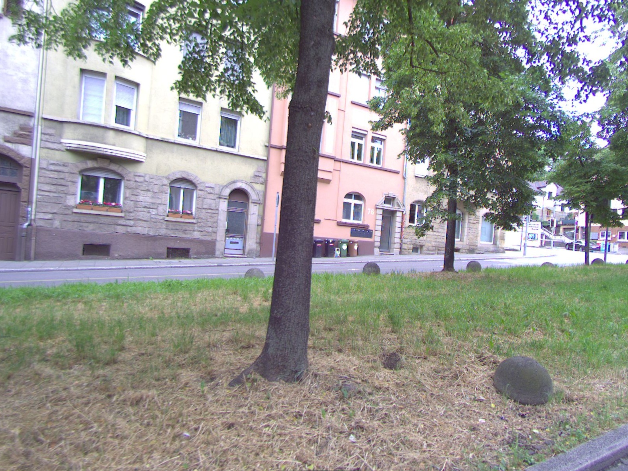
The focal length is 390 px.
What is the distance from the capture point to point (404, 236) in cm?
2352

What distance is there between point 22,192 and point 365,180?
51.1 ft

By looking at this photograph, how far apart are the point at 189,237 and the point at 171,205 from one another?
1.67 metres

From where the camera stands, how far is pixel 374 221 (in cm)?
2231

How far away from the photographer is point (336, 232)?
69.1 ft

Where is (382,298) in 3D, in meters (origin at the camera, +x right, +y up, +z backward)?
(1.11, -0.99, -6.21)

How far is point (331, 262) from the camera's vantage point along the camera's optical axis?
1634 cm

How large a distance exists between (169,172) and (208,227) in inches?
111

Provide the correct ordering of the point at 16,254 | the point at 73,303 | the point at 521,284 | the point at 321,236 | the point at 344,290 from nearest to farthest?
the point at 73,303, the point at 344,290, the point at 521,284, the point at 16,254, the point at 321,236

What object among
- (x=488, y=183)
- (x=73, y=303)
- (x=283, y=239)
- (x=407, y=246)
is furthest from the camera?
(x=407, y=246)

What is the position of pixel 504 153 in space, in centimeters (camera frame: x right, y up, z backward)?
(435, 180, -870)

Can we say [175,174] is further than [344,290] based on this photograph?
Yes

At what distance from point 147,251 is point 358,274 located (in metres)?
10.8

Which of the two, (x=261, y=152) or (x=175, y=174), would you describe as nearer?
(x=175, y=174)

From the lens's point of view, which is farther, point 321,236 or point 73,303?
point 321,236

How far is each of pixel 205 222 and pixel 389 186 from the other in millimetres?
10889

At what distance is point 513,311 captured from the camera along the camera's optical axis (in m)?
5.92

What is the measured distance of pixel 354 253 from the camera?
20597 mm

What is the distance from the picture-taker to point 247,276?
28.9ft

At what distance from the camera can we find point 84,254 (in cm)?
1540

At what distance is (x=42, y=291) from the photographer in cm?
612

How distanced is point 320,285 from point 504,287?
12.3 ft

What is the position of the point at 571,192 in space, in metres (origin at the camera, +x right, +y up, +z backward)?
(9.53, 1.54, -14.02)
